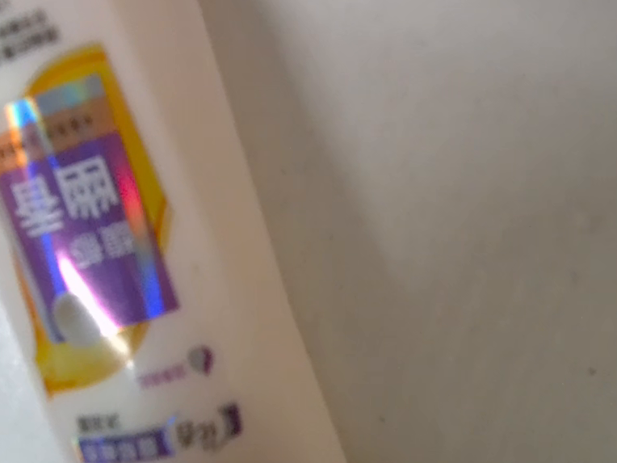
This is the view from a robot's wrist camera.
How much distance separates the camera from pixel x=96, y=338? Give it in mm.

69 millimetres

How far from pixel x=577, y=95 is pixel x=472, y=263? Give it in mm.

25 millimetres

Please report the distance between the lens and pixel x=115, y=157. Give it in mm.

67 millimetres

